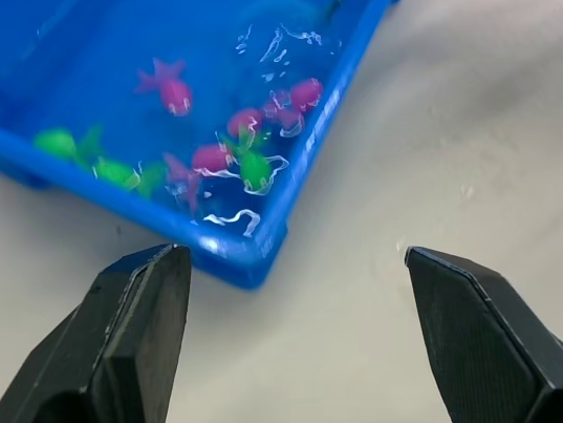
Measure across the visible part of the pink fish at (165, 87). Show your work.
True size ≈ 3.0 cm
Edge pixels: (139, 85), (189, 89)
Size in pixels = sqrt((189 - 139)^2 + (89 - 85)^2) = 50 px
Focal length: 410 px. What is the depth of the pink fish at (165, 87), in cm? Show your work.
Depth = focal length * true size / size in pixels = 410 * 3.0 / 50 = 24.6 cm
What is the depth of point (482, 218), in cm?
24.9
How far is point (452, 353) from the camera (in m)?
0.076
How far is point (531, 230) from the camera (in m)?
0.246
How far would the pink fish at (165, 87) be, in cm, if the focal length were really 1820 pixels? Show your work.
Depth = focal length * true size / size in pixels = 1820 * 3.0 / 50 = 109.2 cm
